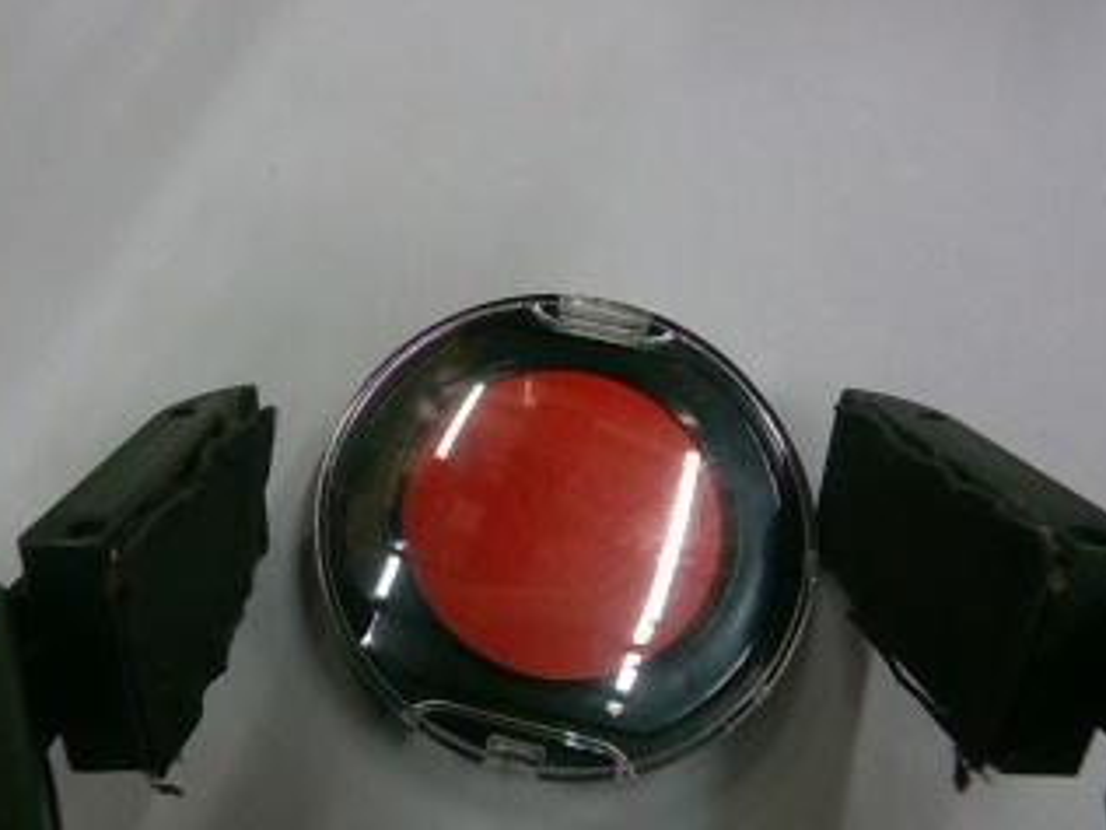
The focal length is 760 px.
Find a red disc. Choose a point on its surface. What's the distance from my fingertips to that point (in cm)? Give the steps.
Where the fingertips would meet: at (537, 460), depth ≈ 11.4 cm
Red disc: at (561, 502), depth ≈ 9.5 cm
Forward = object depth − fingertip depth = 9.5 − 11.4 = -1.9 cm
Right of the fingertips ≈ 0.1 cm
Down from the fingertips ≈ 0.4 cm
Distance = √(forward² + right² + down²) = √((-1.9)² + 0.1² + 0.4²) = 1.9 cm
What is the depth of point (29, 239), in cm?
12.2
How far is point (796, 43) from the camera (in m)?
0.139
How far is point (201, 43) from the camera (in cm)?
14.0
